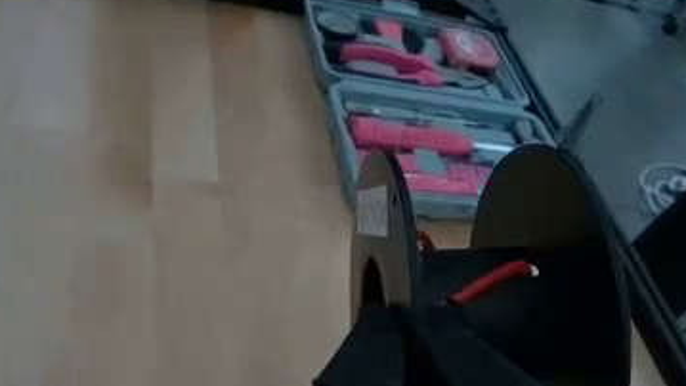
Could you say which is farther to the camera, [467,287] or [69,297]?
[69,297]

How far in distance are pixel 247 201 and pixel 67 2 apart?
0.235 m

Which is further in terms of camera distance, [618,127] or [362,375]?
[618,127]

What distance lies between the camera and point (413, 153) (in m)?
0.478

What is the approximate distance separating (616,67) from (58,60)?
8.559 feet

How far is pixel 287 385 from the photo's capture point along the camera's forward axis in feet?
1.089

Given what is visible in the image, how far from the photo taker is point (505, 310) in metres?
0.124

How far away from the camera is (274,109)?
1.597 ft

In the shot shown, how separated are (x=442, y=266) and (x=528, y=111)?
47.6cm

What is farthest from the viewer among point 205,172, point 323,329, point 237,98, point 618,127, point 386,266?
point 618,127

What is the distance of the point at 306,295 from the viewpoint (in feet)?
1.237

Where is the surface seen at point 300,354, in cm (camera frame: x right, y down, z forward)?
(-2.4, 9.2, 34.7)

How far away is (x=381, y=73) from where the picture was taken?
53.8 centimetres

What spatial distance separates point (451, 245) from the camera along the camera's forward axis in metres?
0.447

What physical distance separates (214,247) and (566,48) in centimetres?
253.3

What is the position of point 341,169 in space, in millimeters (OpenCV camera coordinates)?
(-1, -17, 458)

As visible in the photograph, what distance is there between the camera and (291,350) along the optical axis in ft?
1.140

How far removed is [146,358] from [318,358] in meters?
0.094

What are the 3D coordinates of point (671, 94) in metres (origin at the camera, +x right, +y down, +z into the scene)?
(1.388, -0.414, 2.626)

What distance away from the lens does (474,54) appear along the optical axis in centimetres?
60.1

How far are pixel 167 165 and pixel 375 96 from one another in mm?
179

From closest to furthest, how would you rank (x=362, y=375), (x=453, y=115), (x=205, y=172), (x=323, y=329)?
(x=362, y=375) → (x=323, y=329) → (x=205, y=172) → (x=453, y=115)

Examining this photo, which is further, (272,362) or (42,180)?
(42,180)
